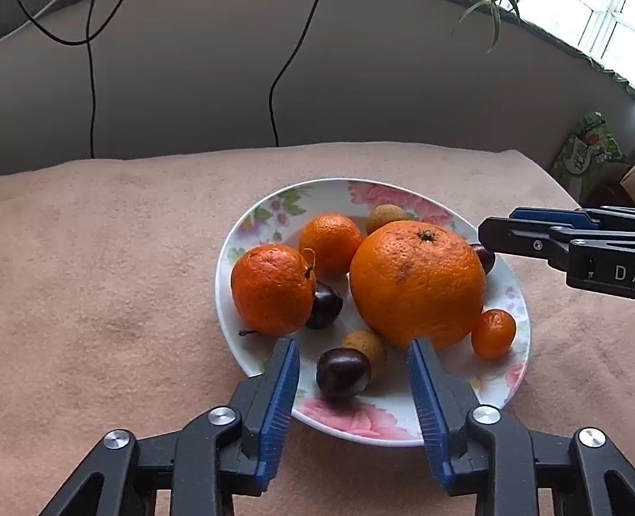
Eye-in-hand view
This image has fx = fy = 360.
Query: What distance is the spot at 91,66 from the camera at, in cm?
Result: Approximately 30.6 cm.
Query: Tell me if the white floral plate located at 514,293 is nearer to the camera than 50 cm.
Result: Yes.
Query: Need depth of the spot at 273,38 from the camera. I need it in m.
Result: Approximately 0.365 m.
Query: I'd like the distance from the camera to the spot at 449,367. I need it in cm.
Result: Approximately 17.9 cm.
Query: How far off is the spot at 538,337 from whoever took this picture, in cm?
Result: Approximately 21.2 cm.
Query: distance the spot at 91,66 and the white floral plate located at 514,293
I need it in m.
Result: Approximately 0.461 m.
